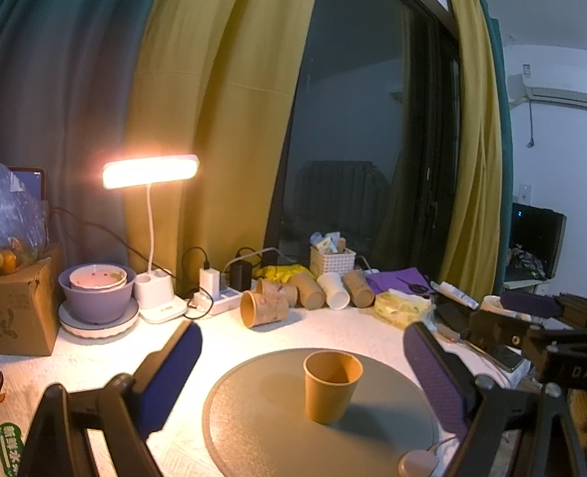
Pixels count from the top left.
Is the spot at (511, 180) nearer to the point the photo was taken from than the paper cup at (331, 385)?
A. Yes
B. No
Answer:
B
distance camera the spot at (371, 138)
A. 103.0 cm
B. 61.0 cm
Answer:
A
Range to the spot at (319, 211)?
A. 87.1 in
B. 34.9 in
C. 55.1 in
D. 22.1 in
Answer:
B
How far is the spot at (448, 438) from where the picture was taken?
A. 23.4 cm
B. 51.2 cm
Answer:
A
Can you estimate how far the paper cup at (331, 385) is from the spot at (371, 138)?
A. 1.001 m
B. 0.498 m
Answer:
A
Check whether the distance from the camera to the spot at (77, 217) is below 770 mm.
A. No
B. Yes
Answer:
B
